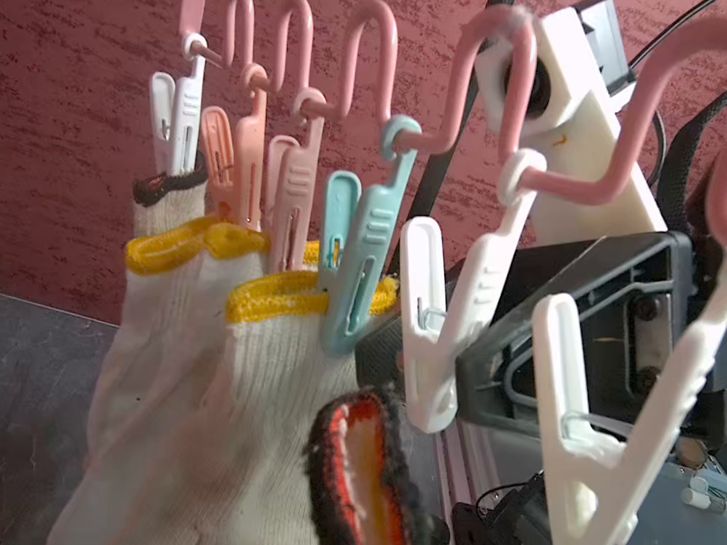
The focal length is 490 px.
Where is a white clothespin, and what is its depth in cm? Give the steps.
Pixel: (433, 343)
Edges: (400, 263), (499, 298)
Size in the image = sqrt((499 - 400)^2 + (298 - 263)^2) = 105 px
True size ≈ 2.8 cm
Distance from the camera = focal length * true size / size in the image = 490 * 2.8 / 105 = 13.1 cm
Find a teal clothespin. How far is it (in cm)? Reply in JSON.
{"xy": [351, 286], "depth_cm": 15.5}
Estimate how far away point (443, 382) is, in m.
0.130
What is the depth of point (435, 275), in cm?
13.7
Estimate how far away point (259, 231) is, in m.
0.187
